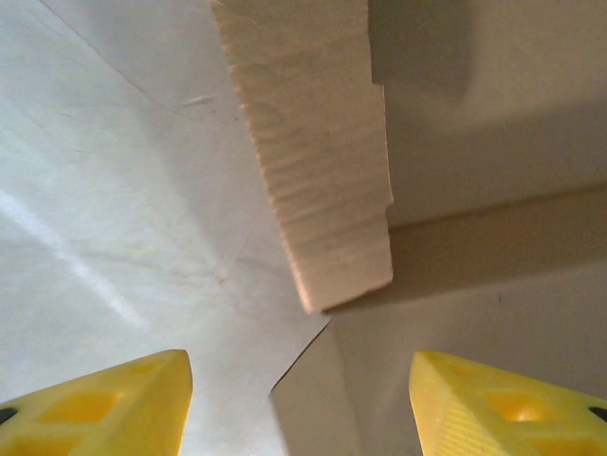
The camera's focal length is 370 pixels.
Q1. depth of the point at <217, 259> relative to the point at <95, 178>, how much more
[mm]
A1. About 46 millimetres.

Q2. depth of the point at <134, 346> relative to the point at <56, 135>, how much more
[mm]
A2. About 64 millimetres.

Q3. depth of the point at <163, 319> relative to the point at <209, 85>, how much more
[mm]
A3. About 48 millimetres.

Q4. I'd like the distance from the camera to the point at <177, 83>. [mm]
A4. About 167 millimetres.

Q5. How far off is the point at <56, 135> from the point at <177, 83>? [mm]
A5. About 56 millimetres.

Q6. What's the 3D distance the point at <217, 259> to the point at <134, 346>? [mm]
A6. About 73 millimetres.

